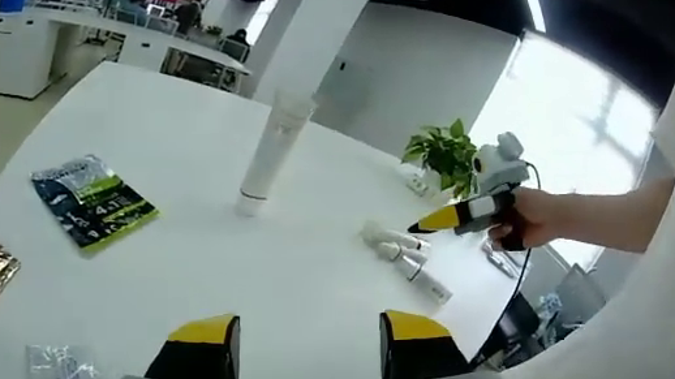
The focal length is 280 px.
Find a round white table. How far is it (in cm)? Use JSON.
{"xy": [201, 291], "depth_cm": 24.6}
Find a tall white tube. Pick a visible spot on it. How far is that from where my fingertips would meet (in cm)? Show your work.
Where the fingertips would meet: at (300, 296), depth ≈ 12.4 cm
Tall white tube: at (272, 150), depth ≈ 36.0 cm
Ahead = object depth − fingertip depth = 36.0 − 12.4 = 23.6 cm
Right of the fingertips ≈ -4.0 cm
Down from the fingertips ≈ -10.3 cm
Straight-line distance = √(ahead² + right² + down²) = √(23.6² + (-4.0)² + (-10.3)²) = 26.1 cm
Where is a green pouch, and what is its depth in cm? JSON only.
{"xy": [91, 203], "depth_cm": 24.8}
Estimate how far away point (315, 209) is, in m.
0.532
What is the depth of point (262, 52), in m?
2.724
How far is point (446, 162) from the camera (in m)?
1.042
